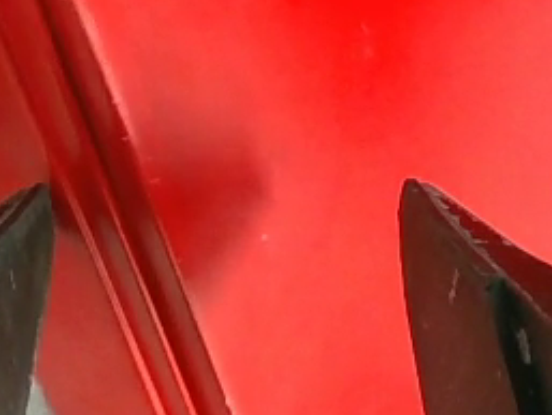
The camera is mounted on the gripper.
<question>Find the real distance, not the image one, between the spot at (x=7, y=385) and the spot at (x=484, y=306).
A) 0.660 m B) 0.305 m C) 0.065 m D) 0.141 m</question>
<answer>C)</answer>
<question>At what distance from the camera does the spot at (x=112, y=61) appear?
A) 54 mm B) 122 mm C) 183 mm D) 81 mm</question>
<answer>B)</answer>
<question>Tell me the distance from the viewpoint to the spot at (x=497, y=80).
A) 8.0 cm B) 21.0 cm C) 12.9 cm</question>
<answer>B)</answer>
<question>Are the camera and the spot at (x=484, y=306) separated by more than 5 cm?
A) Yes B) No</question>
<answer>A)</answer>
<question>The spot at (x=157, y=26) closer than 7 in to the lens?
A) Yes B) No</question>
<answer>A)</answer>
